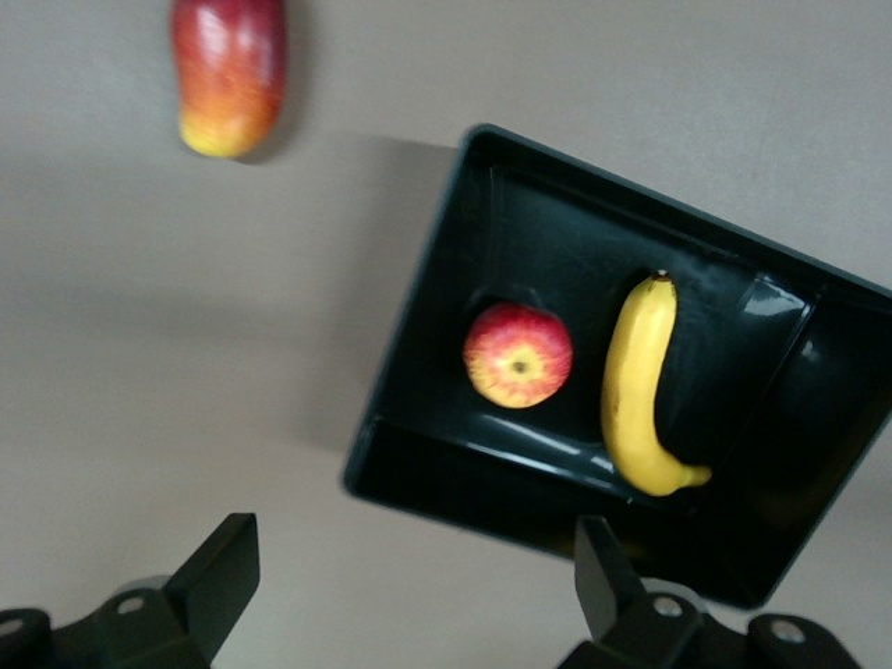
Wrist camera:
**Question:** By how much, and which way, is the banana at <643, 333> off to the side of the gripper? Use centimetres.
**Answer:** 14.9 right

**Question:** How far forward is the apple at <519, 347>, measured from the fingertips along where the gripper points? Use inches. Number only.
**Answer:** 7.8

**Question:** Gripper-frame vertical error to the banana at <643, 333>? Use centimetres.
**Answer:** 4.7 up

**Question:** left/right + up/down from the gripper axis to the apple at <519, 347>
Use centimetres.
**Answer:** 5.5 right / 4.0 up

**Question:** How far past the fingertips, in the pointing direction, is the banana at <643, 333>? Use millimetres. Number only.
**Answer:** 231

